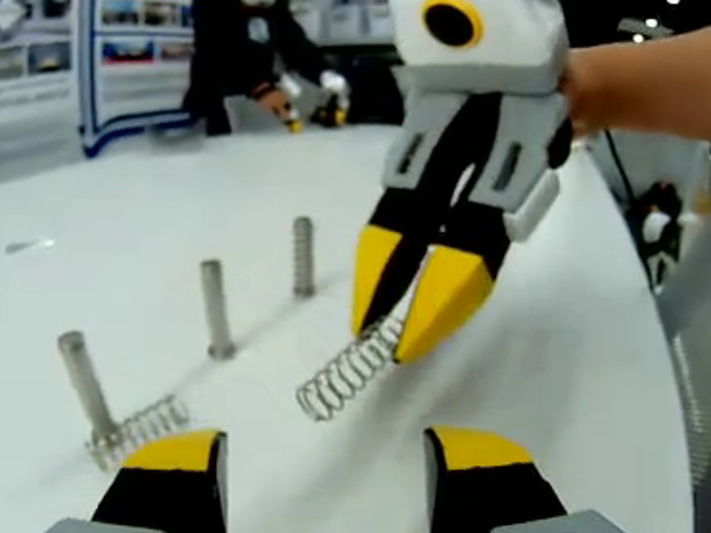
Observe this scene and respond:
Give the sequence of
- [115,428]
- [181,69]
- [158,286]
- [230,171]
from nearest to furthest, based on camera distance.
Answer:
[115,428], [158,286], [230,171], [181,69]

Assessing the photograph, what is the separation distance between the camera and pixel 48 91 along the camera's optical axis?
1483mm

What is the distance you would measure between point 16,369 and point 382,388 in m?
0.222

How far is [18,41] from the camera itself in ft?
4.027

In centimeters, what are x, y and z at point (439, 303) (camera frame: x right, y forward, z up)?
(3.1, 14.6, -1.4)

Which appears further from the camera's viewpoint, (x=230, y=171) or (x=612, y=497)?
(x=230, y=171)

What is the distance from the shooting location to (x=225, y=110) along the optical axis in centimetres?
129.6

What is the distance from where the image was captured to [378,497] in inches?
5.70

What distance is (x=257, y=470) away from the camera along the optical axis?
0.502 feet

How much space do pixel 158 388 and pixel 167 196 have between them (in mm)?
423

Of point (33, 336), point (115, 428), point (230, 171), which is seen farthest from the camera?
point (230, 171)

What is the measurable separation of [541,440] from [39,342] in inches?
11.96

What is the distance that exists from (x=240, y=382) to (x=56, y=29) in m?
2.247

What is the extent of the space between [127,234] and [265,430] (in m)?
0.322

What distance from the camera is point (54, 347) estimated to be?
206 millimetres

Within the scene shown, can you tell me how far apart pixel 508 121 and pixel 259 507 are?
0.625 ft

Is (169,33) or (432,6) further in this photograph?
(169,33)

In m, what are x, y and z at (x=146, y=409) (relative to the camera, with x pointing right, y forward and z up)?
(-0.102, 0.175, -0.073)

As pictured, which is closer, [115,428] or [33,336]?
[115,428]

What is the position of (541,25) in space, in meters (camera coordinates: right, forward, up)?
(0.078, 0.132, 0.095)

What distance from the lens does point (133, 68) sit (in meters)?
1.872

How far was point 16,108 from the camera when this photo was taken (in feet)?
4.443

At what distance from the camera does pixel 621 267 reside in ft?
1.181
